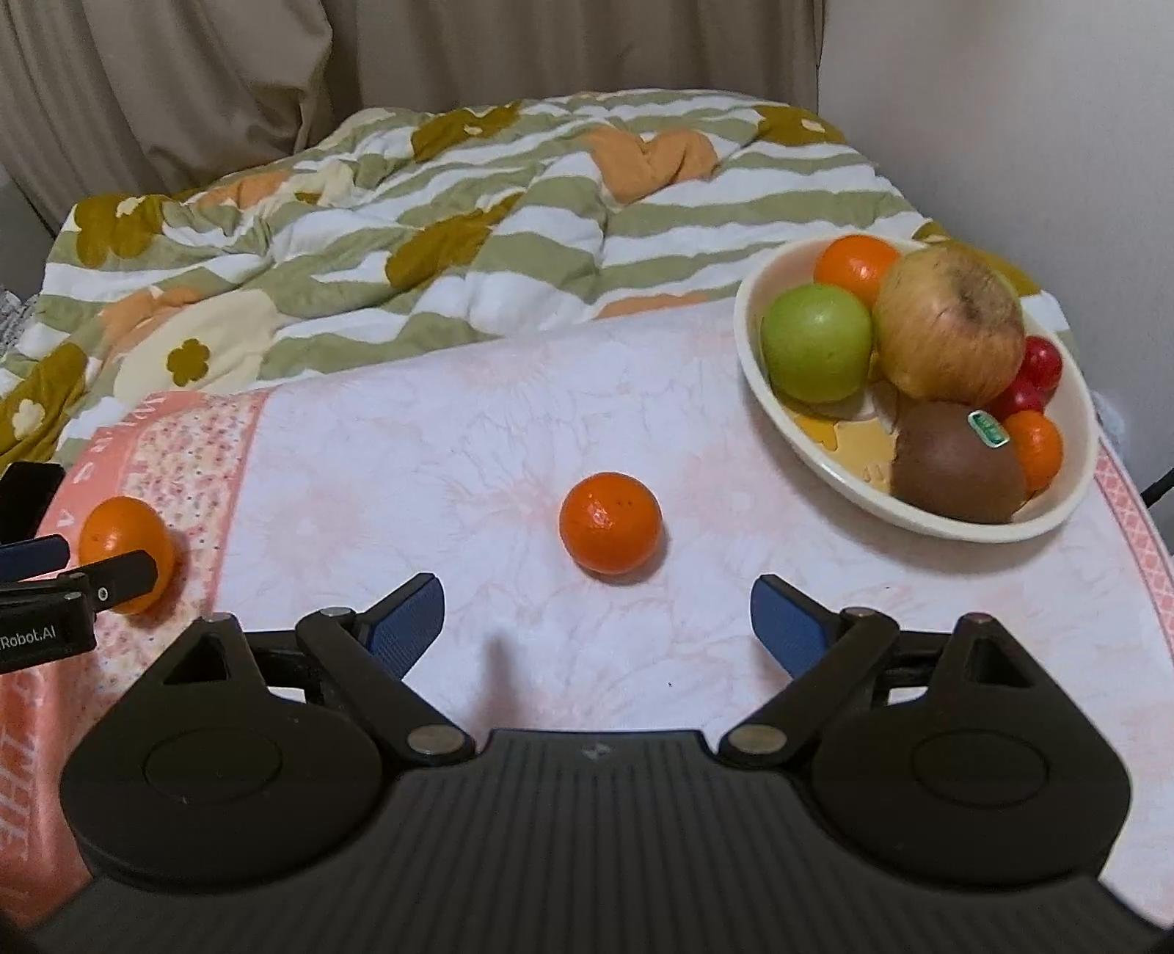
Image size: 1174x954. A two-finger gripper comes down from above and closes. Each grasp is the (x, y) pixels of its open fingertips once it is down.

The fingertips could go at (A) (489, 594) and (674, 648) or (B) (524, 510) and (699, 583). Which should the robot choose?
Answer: B

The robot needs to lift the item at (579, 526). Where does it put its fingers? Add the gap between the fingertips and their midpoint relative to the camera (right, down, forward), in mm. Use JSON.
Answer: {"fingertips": [[535, 545], [688, 529]], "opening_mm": 59, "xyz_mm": [7, 33, 207]}

